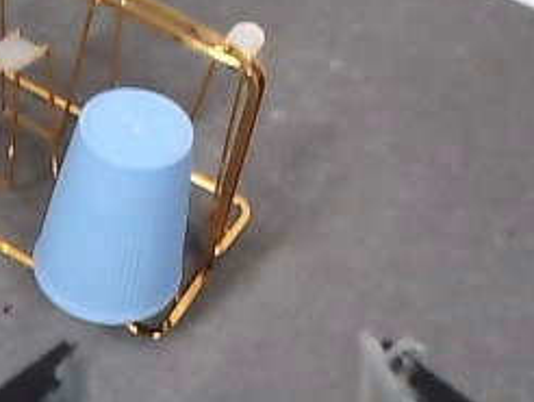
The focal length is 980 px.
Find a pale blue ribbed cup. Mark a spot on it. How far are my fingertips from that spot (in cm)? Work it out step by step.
Where the fingertips would meet: at (242, 366), depth ≈ 13.4 cm
Pale blue ribbed cup: at (107, 255), depth ≈ 48.9 cm
Ahead = object depth − fingertip depth = 48.9 − 13.4 = 35.5 cm
Right of the fingertips ≈ -6.8 cm
Down from the fingertips ≈ 1.3 cm
Straight-line distance = √(ahead² + right² + down²) = √(35.5² + (-6.8)² + 1.3²) = 36.2 cm
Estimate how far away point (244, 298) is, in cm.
59.6
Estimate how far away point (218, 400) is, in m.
0.546
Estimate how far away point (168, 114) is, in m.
0.484
